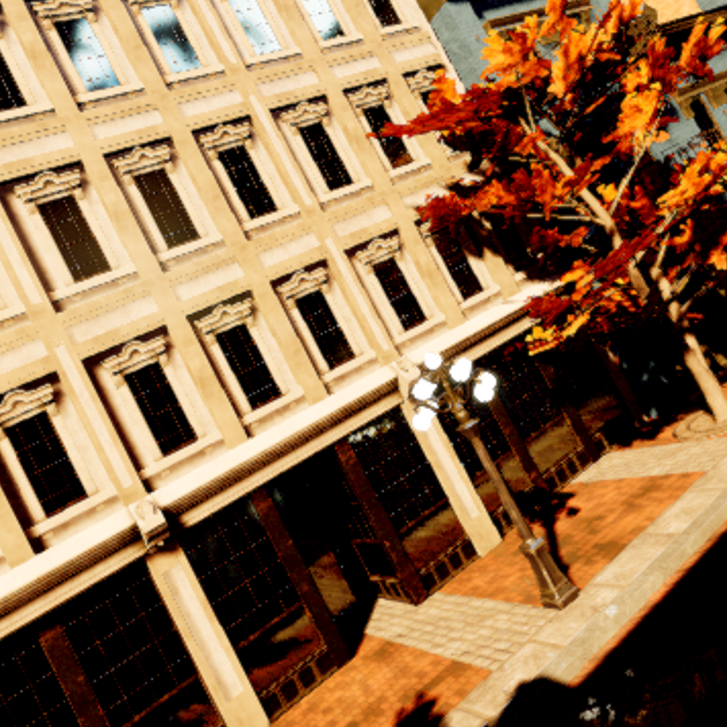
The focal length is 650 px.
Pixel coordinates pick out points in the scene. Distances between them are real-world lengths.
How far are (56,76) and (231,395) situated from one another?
594 cm

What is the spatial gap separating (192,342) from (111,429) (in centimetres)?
185

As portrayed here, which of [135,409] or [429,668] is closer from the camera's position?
[429,668]

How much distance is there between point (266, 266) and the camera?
36.8ft

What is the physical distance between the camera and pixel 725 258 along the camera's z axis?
11504 millimetres

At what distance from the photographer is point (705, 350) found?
1519 centimetres

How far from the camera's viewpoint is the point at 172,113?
1099cm

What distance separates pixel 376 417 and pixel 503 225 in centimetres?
464

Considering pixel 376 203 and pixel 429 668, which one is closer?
pixel 429 668

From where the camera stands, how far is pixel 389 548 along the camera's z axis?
11037 mm

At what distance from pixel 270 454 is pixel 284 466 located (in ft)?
1.16

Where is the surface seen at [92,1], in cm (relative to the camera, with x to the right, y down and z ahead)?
(-479, -640, 1100)

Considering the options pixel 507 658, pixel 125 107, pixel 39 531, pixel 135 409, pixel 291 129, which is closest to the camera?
pixel 507 658

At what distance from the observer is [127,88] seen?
1083 centimetres

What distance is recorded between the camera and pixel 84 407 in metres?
9.30

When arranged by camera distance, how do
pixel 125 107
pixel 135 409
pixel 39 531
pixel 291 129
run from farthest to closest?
pixel 291 129 > pixel 125 107 > pixel 135 409 > pixel 39 531

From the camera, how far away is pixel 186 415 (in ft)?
33.2

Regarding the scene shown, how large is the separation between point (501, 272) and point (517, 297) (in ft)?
2.00

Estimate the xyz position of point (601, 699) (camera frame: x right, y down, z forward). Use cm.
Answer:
(239, 340, 696)

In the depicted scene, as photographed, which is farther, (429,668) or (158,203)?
(158,203)

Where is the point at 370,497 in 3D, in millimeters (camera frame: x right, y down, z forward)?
(85, 2225, 11096)

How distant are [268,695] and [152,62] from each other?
10.5 metres

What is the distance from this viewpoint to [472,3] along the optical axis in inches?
580
